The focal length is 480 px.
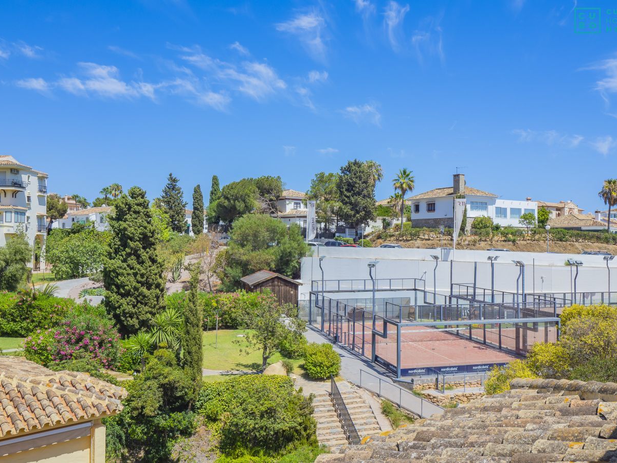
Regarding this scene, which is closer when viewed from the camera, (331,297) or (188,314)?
(188,314)

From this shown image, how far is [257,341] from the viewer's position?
22.1m

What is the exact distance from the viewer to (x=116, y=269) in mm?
24829

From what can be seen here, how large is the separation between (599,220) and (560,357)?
7380 centimetres

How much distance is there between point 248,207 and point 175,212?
14777 millimetres

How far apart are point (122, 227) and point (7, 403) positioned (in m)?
17.7

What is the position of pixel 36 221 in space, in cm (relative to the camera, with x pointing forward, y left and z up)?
(5790, 3227, 112)

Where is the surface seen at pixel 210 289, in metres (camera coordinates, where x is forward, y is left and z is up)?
(43.18, 8.70, -5.19)

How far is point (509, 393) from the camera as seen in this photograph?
26.2 feet

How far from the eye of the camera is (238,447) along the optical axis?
53.8 feet

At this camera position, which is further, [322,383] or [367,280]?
[367,280]

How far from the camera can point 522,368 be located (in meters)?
15.9

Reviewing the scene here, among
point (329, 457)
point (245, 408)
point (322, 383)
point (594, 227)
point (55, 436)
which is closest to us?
point (329, 457)

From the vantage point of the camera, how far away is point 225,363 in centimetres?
2334

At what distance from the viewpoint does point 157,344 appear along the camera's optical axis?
2194 centimetres

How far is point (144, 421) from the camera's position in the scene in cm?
1663

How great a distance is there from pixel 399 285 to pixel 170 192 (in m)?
46.8

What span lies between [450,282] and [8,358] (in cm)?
3616

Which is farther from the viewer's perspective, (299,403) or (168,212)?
(168,212)

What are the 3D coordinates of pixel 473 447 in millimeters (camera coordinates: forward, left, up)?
(5373, -1837, -2398)

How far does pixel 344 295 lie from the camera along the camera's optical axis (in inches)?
1526

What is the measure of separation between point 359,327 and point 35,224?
44.9 m

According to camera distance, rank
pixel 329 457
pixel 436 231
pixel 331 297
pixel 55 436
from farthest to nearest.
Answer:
pixel 436 231, pixel 331 297, pixel 55 436, pixel 329 457
